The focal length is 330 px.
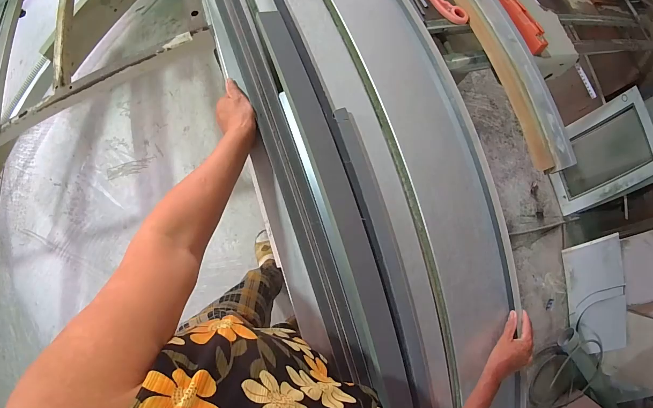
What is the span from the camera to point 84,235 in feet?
3.778

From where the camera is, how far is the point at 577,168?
4.597ft

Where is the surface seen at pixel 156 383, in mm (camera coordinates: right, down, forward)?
(-104, 117, 169)

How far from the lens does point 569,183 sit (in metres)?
1.358

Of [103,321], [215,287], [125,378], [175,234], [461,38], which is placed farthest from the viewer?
[215,287]

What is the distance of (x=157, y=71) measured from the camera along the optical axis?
1276 mm

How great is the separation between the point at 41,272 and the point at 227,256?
93.4 cm

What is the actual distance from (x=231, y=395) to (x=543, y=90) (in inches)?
25.10

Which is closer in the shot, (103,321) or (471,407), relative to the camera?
(103,321)

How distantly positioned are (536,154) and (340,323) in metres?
0.461

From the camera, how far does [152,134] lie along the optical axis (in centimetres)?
128.6

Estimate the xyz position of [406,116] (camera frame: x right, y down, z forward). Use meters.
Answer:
(0.137, -0.145, 0.536)

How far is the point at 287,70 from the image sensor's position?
1.645ft

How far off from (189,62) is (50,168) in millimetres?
850

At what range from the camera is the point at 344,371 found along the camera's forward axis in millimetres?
466

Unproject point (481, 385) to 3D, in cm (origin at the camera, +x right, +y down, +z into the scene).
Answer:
(25.6, 27.9, 42.3)

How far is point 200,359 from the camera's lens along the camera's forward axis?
0.732 feet

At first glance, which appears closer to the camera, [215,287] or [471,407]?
[471,407]

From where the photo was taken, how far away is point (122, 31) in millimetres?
1255

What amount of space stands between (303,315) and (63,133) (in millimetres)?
1482

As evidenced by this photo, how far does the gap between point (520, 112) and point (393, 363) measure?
492 mm

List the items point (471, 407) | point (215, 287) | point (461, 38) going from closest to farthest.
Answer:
point (471, 407), point (461, 38), point (215, 287)
